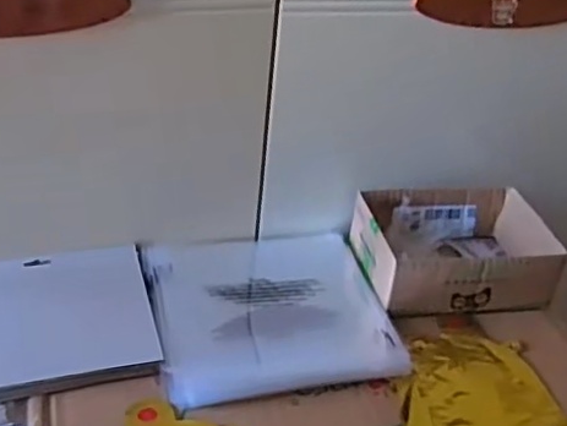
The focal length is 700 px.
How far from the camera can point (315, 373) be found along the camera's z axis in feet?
2.09

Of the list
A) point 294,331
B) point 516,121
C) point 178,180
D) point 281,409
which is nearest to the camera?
point 281,409

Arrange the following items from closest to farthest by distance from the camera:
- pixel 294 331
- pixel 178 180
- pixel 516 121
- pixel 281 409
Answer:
pixel 281 409 < pixel 294 331 < pixel 178 180 < pixel 516 121

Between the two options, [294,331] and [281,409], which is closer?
[281,409]

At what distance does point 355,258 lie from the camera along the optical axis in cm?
76.9

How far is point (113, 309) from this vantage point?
2.166ft

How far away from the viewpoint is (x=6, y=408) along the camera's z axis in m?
0.57

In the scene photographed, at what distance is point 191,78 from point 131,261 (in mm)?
195

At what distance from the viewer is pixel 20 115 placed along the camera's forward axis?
0.66 meters

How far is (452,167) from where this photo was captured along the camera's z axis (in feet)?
2.85

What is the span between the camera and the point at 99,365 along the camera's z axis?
612 mm

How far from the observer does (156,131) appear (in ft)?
2.34

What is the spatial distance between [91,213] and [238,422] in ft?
0.88

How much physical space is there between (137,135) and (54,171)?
9.0 centimetres

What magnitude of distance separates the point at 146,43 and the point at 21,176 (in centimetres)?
17.8

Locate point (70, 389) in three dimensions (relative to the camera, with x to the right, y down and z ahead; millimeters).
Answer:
(-179, 149, 592)

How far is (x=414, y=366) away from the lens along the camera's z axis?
0.65 m

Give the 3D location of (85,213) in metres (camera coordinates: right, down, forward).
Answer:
(-0.203, 0.001, 0.716)

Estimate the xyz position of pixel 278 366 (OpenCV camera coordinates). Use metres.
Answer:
(-0.005, 0.138, 0.636)

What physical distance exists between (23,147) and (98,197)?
90mm

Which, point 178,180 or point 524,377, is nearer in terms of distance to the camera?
point 524,377

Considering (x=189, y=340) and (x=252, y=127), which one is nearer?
(x=189, y=340)

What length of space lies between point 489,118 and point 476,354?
309 mm
